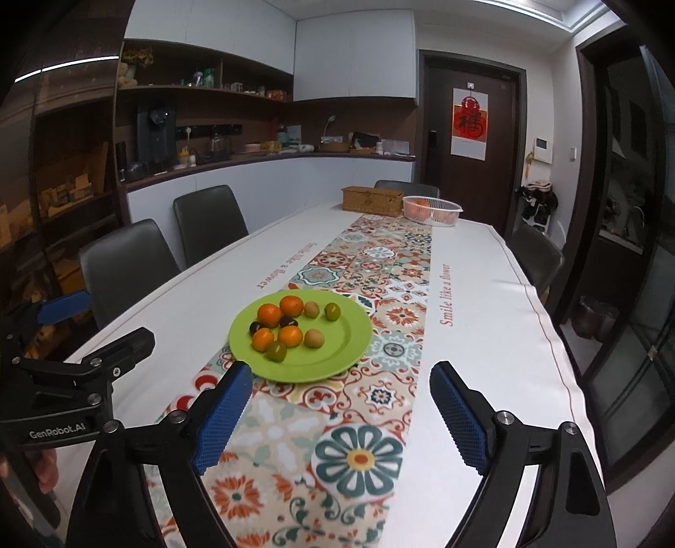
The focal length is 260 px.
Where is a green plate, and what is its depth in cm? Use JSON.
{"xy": [348, 335], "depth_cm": 38.9}
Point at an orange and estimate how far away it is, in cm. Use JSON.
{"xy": [270, 315], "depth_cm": 38.8}
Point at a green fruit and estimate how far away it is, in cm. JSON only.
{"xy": [331, 309], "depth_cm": 42.1}
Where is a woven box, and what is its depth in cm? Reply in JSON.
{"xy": [385, 202], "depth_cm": 103.7}
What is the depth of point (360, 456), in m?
0.23
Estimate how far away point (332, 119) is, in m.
1.96
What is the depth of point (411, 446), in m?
0.24
